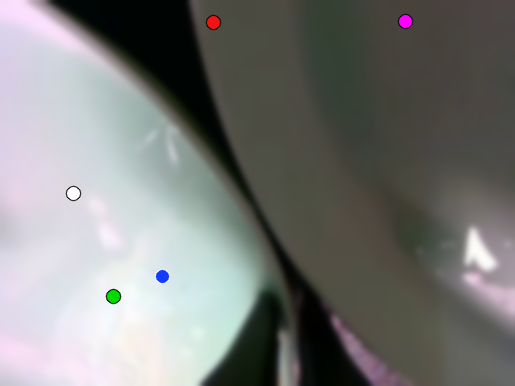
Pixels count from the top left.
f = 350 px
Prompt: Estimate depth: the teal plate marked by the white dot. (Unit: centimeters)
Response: 9.9

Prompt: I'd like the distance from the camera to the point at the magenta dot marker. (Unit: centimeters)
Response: 6.0

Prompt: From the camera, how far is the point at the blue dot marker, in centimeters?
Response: 10.7

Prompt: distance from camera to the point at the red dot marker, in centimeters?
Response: 6.0

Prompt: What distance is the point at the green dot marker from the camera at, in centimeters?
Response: 11.4

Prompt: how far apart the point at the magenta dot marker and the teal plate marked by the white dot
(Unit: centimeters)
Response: 9.1

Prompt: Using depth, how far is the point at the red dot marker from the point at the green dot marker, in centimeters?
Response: 9.1

